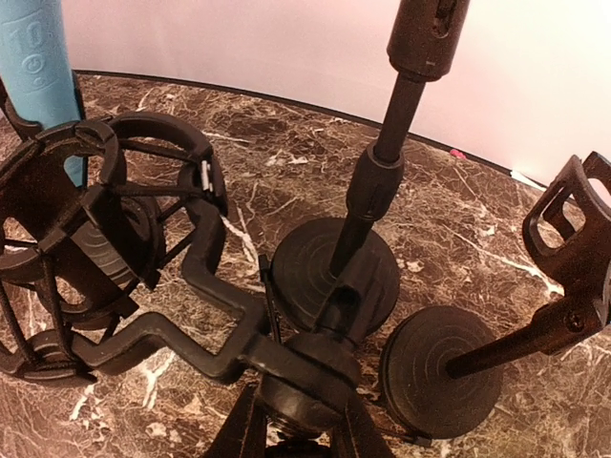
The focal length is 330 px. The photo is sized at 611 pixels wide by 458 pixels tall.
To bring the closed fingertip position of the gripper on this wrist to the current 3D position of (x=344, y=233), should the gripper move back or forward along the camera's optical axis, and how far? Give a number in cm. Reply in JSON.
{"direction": "forward", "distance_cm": 10.4}

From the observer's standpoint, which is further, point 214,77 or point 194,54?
point 214,77

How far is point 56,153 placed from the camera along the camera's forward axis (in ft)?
0.273

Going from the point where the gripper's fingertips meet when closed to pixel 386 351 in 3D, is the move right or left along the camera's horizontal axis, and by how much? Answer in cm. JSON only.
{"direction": "right", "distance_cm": 6.8}

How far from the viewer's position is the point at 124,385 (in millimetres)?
214

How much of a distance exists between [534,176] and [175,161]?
47.1cm

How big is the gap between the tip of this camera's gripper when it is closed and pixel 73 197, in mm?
101

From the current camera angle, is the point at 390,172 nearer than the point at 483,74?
Yes

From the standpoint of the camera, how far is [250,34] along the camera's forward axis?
13.75 inches

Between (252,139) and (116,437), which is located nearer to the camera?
(116,437)

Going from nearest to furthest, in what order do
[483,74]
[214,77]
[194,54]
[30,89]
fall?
1. [30,89]
2. [483,74]
3. [194,54]
4. [214,77]

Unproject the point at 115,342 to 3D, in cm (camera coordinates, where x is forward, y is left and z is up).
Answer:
(5.8, 3.7, -2.3)

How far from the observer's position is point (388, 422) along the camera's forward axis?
0.214 meters

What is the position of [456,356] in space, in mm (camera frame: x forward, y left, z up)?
(225, -127, -100)

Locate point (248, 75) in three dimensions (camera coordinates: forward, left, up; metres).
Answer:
(0.404, 0.064, 0.207)

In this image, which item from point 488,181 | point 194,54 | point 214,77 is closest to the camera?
point 488,181

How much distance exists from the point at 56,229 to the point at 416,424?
24.6 centimetres

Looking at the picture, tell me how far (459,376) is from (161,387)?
225 millimetres

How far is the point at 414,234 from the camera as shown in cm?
30.2

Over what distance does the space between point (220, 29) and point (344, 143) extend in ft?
0.708

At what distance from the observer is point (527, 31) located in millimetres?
234

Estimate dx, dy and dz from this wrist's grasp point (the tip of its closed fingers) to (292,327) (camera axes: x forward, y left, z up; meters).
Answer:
(0.154, 0.004, -0.024)

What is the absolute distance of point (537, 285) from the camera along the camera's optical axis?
279mm

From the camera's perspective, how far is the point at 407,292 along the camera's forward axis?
0.271 meters

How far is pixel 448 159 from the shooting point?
35.9 centimetres

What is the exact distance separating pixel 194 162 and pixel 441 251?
270 millimetres

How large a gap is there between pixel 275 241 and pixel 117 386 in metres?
0.184
